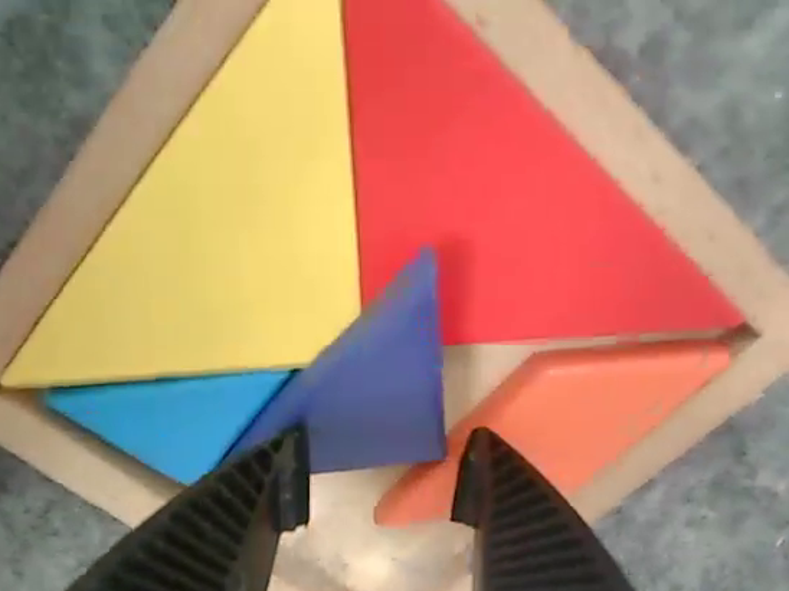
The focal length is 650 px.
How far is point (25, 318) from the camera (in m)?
0.132
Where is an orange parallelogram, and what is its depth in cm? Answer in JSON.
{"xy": [556, 419], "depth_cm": 13.8}
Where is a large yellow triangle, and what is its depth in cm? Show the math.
Pixel: (231, 245)
Edges: (144, 174), (350, 321)
Size in pixels = √((350 - 144)² + (321 - 174)²) = 253 px
True size ≈ 4.7 cm
Distance from the camera = focal length · true size / size in pixels = 650 · 4.7 / 253 = 12.1 cm
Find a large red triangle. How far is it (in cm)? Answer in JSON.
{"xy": [513, 202], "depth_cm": 11.9}
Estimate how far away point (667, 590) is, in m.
0.167
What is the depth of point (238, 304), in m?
0.129
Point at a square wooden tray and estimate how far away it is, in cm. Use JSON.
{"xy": [77, 216], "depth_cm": 12.4}
